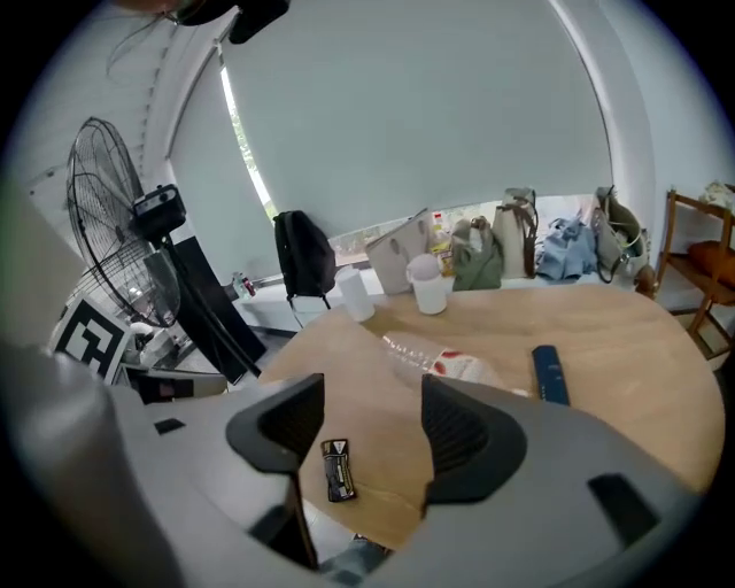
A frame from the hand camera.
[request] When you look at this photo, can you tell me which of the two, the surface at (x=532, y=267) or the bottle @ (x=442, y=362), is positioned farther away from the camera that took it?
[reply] the surface at (x=532, y=267)
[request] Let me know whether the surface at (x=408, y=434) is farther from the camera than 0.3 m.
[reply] no
